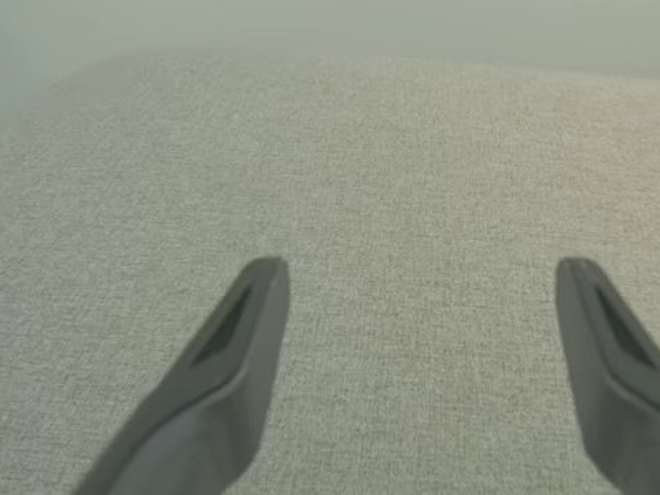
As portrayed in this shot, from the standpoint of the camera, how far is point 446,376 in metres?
0.248

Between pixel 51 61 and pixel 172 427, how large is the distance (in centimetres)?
90.3

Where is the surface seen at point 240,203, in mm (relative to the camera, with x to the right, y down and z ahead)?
(-43, -22, 335)

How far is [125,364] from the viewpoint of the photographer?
0.855ft

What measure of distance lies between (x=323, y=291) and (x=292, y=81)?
218 mm

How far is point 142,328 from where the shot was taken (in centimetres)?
27.3

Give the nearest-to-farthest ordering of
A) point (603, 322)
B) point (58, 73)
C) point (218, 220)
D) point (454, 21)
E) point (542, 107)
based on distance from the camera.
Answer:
point (603, 322), point (218, 220), point (542, 107), point (454, 21), point (58, 73)

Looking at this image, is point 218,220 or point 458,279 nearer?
point 458,279

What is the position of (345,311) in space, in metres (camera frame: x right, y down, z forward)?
(0.006, 0.026, 0.274)

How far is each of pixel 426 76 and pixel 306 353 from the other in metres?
0.274

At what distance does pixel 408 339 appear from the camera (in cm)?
26.3

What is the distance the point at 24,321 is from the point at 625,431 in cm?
25.8

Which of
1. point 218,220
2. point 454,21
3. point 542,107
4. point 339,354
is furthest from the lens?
point 454,21

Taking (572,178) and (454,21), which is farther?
(454,21)

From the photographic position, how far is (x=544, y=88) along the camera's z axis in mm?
453

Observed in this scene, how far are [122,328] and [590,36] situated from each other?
0.673 m

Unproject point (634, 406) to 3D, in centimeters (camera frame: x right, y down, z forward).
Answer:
(3.5, 1.8, 7.4)

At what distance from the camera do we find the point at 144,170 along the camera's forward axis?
36.6cm

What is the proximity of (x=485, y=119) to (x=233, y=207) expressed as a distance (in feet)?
0.553

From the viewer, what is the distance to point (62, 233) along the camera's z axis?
0.326 metres

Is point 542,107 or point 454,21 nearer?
point 542,107

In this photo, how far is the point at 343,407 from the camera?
240 millimetres

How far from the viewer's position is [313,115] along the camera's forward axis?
1.340 ft
